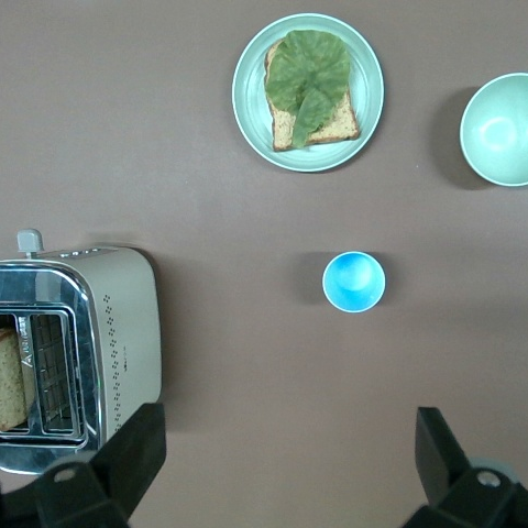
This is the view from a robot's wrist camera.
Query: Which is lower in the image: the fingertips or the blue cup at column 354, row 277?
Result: the fingertips
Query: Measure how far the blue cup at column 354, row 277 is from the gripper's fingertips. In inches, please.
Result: 18 in
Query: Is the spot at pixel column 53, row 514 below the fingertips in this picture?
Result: yes
